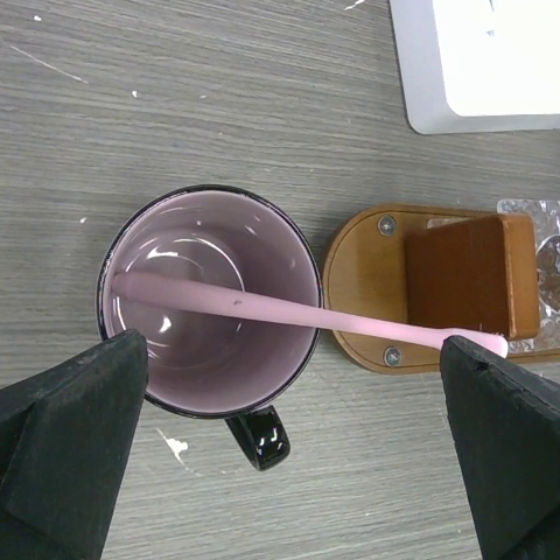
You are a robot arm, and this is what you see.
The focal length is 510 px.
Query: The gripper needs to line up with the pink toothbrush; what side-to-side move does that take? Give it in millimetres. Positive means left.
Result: +69
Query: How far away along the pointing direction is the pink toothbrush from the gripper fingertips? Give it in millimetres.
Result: 62
